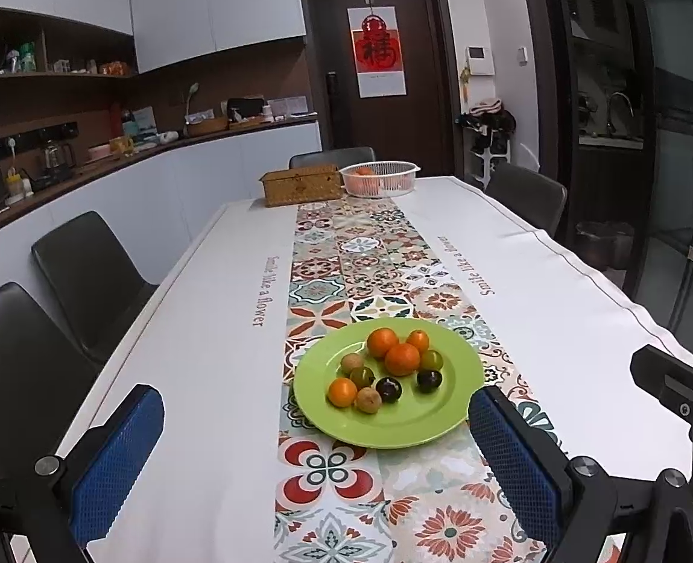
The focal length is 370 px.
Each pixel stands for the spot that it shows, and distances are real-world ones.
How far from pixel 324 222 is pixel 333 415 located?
27.04 inches

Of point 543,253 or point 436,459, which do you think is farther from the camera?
point 543,253

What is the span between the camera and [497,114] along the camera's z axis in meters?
2.040

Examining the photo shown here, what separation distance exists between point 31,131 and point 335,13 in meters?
2.008

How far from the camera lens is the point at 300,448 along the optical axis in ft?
1.153

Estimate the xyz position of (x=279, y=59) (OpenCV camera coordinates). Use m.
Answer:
(-0.394, -1.390, 2.000)

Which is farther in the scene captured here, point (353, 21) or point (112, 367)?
point (353, 21)

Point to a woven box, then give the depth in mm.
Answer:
(301, 185), 1167 mm

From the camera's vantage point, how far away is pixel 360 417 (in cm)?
37.6

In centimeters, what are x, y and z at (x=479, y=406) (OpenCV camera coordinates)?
(4.2, 3.9, 10.7)

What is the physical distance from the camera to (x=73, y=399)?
2.240 feet

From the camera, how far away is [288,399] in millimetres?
418

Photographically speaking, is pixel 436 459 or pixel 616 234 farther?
pixel 616 234

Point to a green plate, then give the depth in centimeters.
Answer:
(417,425), 34.9 centimeters

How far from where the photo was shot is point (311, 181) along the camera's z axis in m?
1.164

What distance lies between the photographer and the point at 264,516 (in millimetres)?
278

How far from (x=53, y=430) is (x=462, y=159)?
2.605 m

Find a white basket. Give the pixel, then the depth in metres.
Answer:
(379, 178), 1.129 metres

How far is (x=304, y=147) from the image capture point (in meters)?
2.019

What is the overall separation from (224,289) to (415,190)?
76.9 centimetres
